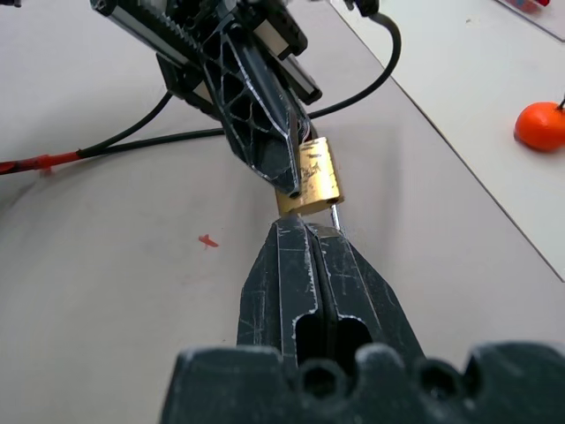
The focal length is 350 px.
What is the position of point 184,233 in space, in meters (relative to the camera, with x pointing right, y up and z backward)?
(-0.063, -0.016, -0.239)

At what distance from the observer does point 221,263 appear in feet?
0.746

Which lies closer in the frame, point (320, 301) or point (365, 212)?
point (320, 301)

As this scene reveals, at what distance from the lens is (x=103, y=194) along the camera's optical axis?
0.259 m

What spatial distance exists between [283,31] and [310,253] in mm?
114

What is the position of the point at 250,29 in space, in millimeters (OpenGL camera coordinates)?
(-11, 73, -141)

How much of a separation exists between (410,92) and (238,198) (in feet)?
0.596

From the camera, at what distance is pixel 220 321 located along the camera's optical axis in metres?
0.207

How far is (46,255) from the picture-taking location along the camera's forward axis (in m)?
0.231

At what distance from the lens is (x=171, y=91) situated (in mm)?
165

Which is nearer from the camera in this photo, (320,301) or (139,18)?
(320,301)

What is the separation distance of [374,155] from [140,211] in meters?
0.179

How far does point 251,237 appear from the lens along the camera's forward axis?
0.238 metres

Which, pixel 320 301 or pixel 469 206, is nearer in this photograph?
pixel 320 301

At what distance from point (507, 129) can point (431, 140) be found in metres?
0.066

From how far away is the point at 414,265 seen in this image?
0.729 feet

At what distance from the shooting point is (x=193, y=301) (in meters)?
0.213

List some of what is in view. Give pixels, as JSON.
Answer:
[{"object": "key", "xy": [335, 215]}]
